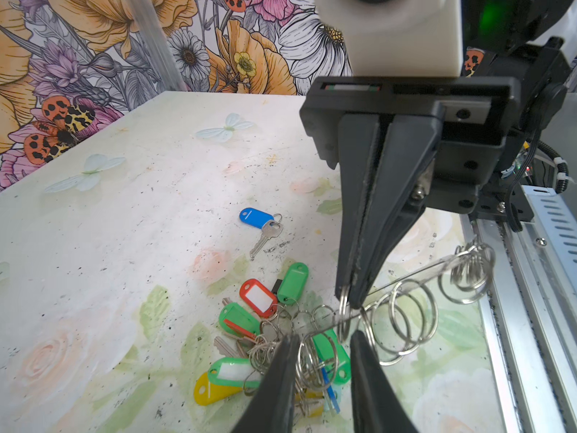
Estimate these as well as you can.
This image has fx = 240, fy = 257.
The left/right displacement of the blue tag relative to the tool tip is 0.085m to the left.
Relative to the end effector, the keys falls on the left.
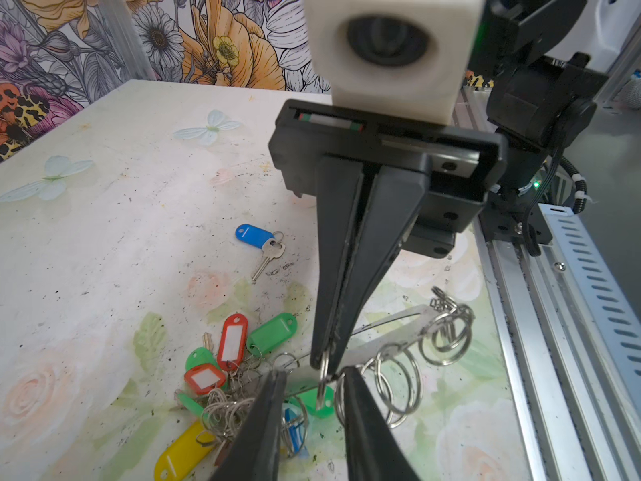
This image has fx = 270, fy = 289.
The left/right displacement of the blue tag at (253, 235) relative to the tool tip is 0.068m to the left.
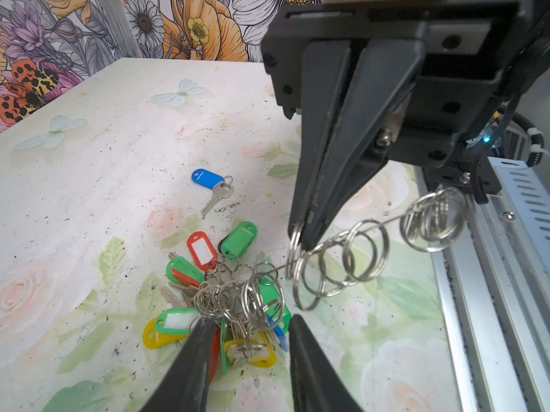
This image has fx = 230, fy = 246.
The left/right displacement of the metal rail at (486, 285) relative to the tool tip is 0.209m to the right.
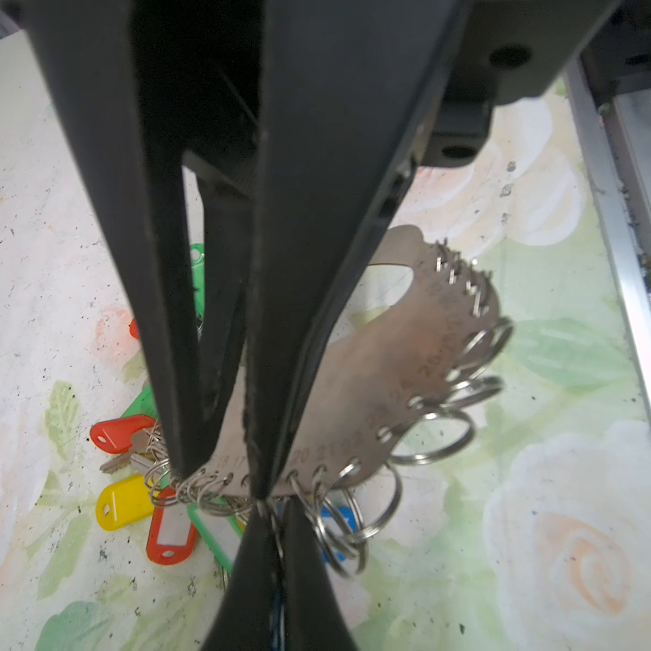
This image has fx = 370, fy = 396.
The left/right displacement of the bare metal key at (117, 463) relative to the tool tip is 0.093m to the left.
